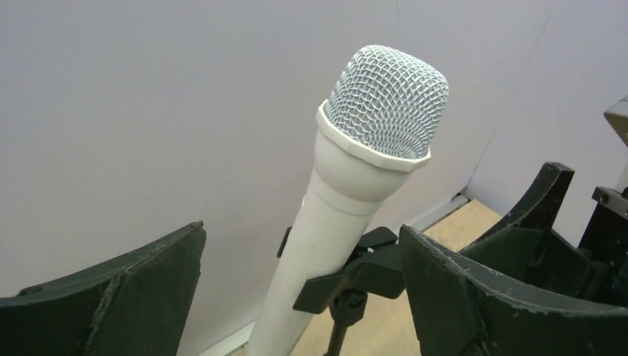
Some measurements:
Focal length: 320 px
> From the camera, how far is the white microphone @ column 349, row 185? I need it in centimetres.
Roughly 12.7 centimetres.
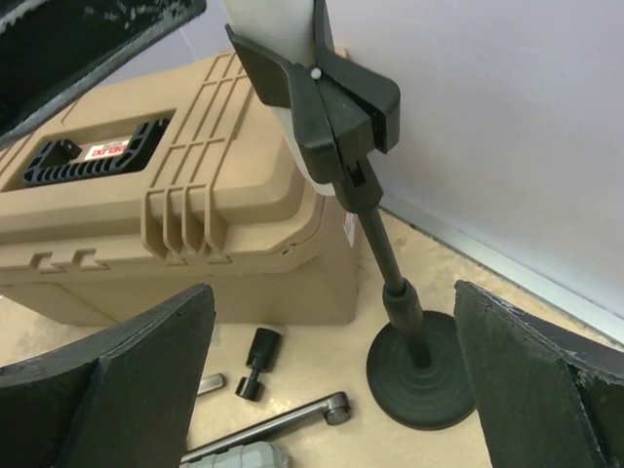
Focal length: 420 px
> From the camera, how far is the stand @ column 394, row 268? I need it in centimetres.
Roughly 25.5 centimetres.
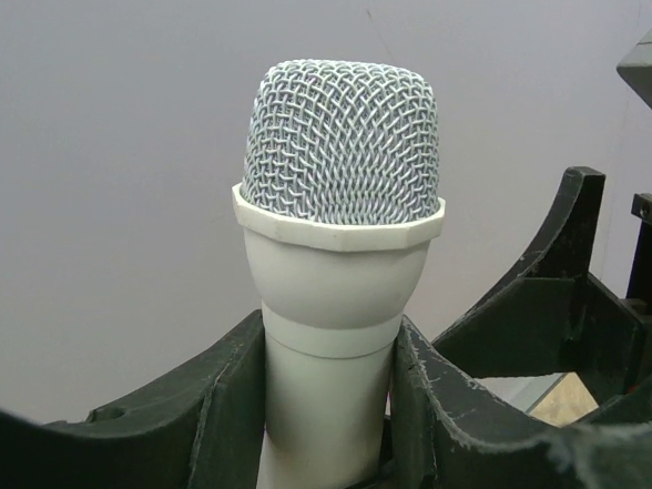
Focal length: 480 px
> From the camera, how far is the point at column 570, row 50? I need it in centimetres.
Roughly 44.2 centimetres.
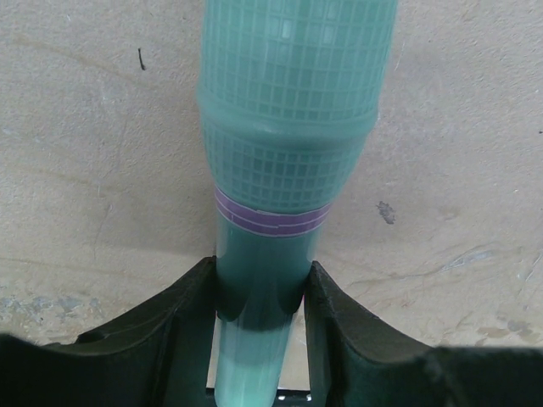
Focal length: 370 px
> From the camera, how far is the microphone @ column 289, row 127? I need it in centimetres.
Roughly 7.4 centimetres.
